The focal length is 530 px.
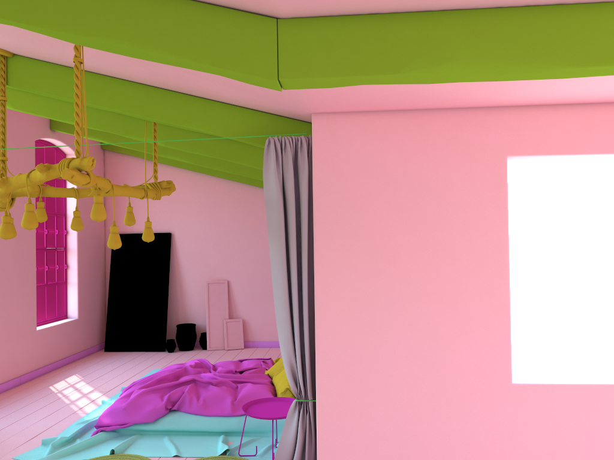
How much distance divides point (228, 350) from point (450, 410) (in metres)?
6.50

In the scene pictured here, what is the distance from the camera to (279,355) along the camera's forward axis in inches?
367

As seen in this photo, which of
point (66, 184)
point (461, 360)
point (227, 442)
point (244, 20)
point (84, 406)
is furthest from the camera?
point (66, 184)

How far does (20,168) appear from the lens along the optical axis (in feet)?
25.3

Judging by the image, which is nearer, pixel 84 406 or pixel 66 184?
pixel 84 406

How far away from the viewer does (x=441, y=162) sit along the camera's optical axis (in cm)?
389

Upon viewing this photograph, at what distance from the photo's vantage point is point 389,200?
3917 millimetres

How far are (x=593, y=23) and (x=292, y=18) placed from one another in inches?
48.8

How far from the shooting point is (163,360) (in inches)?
357

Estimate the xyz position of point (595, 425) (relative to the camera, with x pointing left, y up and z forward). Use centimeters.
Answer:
(-205, -135, 378)

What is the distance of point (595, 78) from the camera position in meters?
3.21

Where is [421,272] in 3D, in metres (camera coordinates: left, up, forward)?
(-0.84, -0.27, 3.89)

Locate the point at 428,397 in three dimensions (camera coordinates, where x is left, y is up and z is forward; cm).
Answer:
(-89, -118, 388)

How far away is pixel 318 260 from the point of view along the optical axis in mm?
3954

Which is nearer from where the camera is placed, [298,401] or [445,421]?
[445,421]

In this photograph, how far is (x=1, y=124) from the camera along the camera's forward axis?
450 centimetres

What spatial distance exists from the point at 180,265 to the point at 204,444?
5.40 metres

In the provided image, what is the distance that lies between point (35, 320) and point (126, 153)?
3.65 m

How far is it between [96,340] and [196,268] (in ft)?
7.41

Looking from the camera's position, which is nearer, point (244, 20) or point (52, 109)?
point (244, 20)

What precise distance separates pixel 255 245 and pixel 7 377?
4.54 meters

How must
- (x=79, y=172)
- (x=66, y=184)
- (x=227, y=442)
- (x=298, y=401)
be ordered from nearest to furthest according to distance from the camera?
(x=79, y=172)
(x=298, y=401)
(x=227, y=442)
(x=66, y=184)

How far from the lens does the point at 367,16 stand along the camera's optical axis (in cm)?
225
